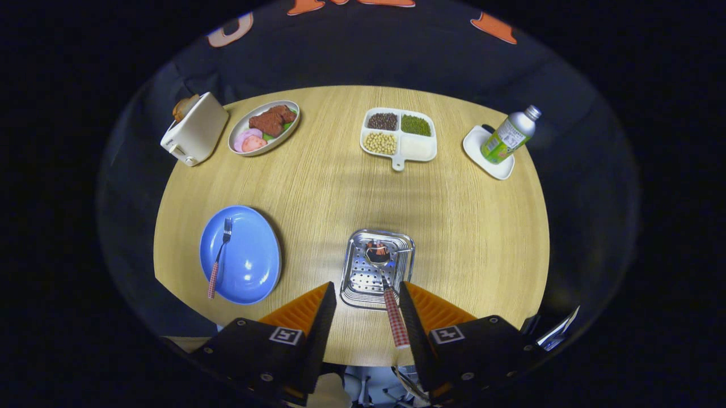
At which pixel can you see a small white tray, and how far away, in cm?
(499, 168), 31.4 cm

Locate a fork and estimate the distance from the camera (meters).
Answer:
(220, 255), 0.267 meters

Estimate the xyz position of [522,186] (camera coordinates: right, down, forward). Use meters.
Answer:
(0.350, -0.065, 0.306)

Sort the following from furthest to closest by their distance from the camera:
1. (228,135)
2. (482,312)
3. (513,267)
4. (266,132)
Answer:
(228,135) > (266,132) > (513,267) > (482,312)

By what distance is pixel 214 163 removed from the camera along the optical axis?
34.1cm

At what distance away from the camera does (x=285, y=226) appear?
293 mm

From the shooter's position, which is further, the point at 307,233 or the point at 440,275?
the point at 307,233

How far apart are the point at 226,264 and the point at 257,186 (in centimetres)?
18.7

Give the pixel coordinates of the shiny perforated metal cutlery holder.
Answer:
(354, 277)

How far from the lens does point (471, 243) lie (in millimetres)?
274

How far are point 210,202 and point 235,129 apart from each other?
22.2 centimetres

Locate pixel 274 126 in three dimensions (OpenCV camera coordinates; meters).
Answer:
(-0.208, -0.219, 0.335)

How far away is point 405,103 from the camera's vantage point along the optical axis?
380mm

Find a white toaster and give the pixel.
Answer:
(194, 136)

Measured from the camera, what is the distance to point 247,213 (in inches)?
11.20

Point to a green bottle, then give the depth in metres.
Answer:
[509,135], 0.220 metres

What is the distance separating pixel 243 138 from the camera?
1.109 feet

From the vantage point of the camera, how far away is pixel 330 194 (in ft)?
1.014

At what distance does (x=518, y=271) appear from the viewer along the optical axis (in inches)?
9.87

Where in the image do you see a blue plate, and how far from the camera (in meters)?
(252, 267), 0.264 meters

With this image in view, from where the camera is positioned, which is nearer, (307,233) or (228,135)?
(307,233)

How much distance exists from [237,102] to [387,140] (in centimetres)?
59.5

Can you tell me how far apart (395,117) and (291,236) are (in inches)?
13.30
